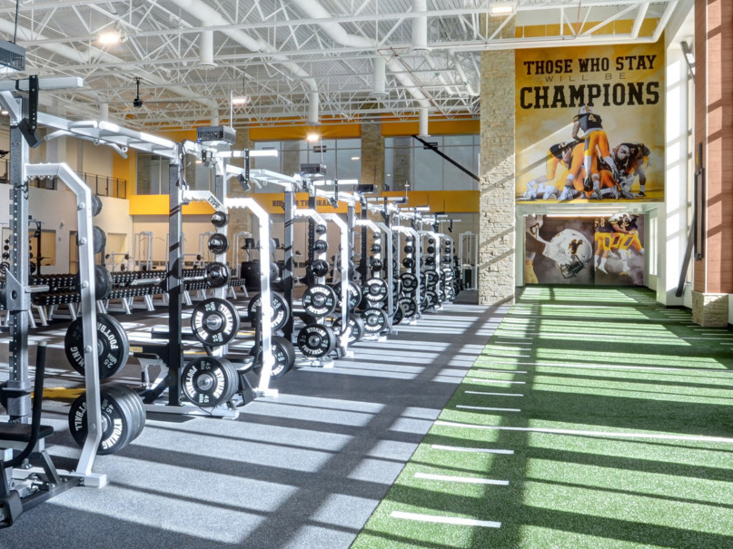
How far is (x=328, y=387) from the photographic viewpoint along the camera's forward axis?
24.1 ft

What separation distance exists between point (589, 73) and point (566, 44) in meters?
2.03

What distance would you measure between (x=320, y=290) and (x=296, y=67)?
11119mm

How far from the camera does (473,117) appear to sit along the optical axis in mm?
26649

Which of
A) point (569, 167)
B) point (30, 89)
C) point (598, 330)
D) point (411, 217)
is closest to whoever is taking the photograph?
point (30, 89)

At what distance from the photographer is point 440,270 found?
1785 centimetres

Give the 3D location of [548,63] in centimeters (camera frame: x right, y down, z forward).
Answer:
(384, -453, 1815)

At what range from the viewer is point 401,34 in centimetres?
1871

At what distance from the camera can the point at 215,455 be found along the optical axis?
4790 mm

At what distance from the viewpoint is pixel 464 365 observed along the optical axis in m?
8.94

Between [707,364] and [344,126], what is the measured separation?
1924 cm

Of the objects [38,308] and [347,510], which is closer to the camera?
[347,510]

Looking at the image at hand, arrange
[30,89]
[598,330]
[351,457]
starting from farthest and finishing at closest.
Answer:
1. [598,330]
2. [351,457]
3. [30,89]

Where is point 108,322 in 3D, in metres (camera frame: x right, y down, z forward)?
(-1.65, 0.31, 5.14)

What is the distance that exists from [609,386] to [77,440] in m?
5.04

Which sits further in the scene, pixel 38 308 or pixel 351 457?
pixel 38 308

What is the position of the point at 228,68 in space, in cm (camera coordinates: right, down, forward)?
(-356, -530, 2095)

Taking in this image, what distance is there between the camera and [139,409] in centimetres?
454

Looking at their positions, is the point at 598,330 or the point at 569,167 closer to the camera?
the point at 598,330

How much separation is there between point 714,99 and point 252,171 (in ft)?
30.7

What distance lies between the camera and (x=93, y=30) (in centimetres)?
1515

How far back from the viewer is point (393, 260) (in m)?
12.7

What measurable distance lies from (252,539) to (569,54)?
649 inches
